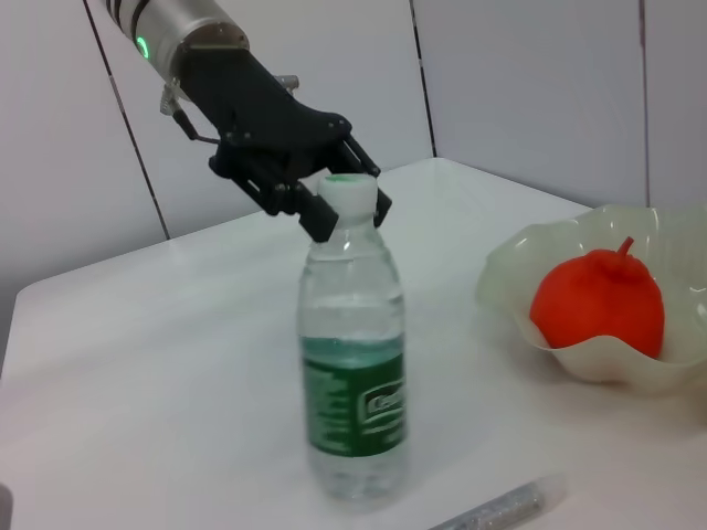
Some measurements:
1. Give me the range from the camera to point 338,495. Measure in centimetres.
About 39.1 centimetres.
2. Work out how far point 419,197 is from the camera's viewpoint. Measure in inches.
About 33.4 inches.
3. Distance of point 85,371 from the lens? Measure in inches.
About 23.5 inches.
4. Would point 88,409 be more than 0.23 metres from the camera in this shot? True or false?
True.
